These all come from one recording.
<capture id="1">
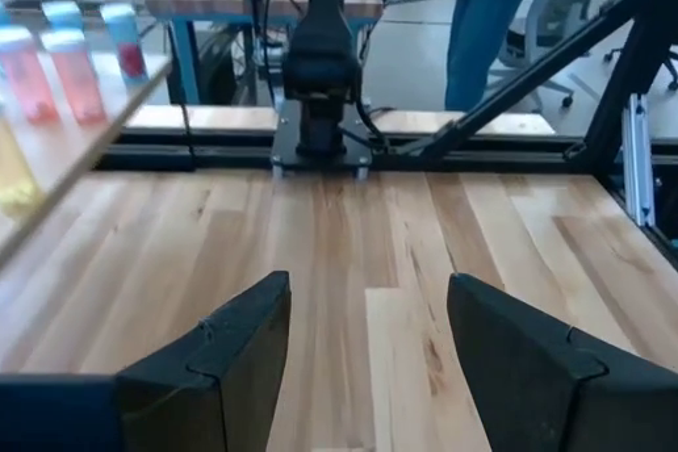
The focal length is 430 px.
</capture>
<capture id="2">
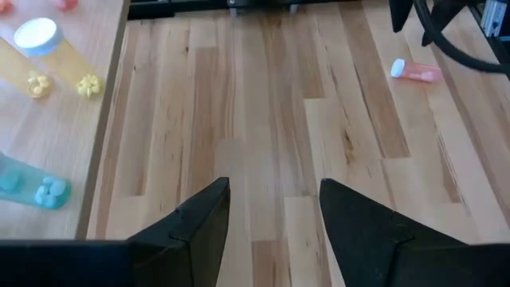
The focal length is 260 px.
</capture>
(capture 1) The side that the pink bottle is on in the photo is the left.
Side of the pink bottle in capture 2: right.
